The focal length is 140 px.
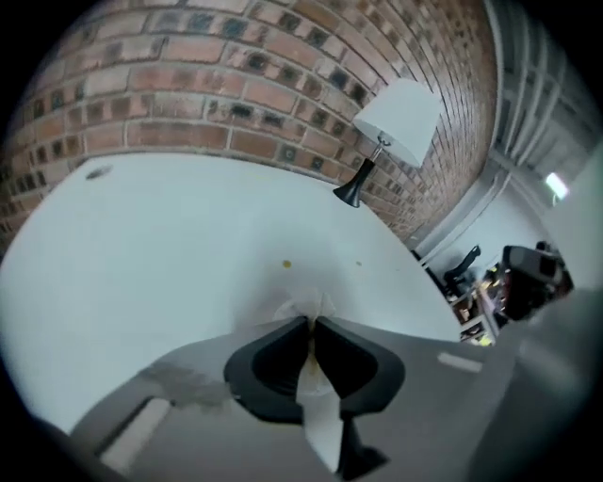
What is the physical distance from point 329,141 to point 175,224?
0.428 metres

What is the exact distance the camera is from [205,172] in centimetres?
21.1

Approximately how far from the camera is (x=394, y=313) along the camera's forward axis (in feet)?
0.563

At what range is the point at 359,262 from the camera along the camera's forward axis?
0.218 meters

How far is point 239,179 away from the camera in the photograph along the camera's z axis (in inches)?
9.49

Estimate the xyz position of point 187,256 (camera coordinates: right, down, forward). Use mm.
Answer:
(-108, 10, 108)

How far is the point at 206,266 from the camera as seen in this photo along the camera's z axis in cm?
11.1

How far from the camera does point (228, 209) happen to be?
17.3cm

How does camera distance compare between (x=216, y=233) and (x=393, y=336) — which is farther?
(x=216, y=233)

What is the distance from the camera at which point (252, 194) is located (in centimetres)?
22.2

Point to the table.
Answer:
(171,236)

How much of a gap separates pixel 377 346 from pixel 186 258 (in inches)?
6.13

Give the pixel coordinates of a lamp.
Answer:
(396, 118)

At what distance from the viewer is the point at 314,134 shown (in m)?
0.330

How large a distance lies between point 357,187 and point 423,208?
1.234 m

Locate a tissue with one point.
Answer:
(303, 306)

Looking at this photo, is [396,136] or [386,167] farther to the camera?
[386,167]

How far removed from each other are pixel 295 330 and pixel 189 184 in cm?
24.2

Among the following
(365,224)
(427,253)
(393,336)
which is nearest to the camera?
(393,336)

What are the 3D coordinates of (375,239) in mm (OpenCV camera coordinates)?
(160, -15, 310)
